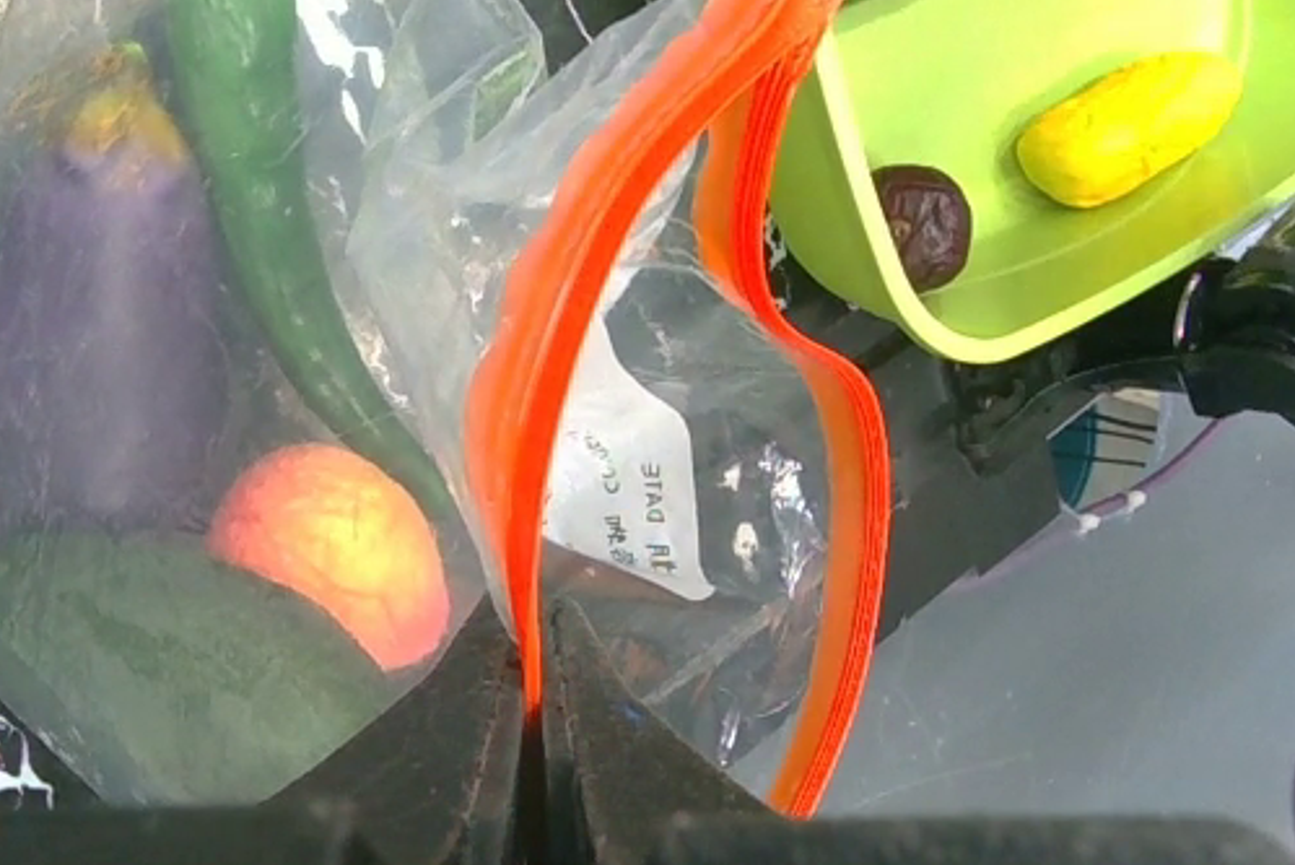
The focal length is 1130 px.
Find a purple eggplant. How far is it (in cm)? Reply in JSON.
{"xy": [76, 435], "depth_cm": 32.1}
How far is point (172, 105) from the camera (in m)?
0.321
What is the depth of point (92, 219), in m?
0.313
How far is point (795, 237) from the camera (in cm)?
42.5
